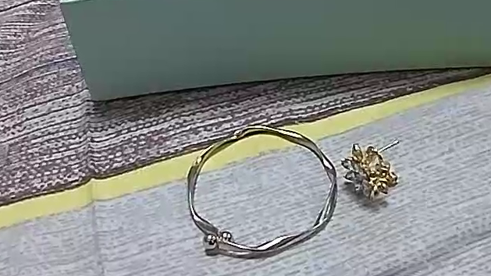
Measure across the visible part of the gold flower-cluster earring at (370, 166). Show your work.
Physical size ~ 1.7 cm
Opposite edges: (370, 145), (370, 200)
Size in pixels = 200 - 145 = 55 px
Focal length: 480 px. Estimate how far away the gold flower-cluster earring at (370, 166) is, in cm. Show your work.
Distance from the camera = focal length * physical size / size in pixels = 480 * 1.7 / 55 = 14.8 cm
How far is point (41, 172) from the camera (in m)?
0.160
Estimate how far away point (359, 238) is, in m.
0.142
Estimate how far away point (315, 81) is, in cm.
19.4
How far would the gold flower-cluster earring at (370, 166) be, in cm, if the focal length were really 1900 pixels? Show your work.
Distance from the camera = focal length * physical size / size in pixels = 1900 * 1.7 / 55 = 58.7 cm
